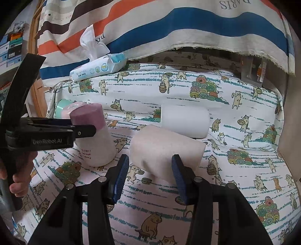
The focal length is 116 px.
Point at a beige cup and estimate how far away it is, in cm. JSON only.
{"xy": [165, 151], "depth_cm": 14.8}
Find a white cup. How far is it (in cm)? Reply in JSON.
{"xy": [185, 120], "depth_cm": 23.6}
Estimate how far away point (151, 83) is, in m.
0.292
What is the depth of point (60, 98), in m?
0.413
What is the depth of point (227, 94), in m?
0.243
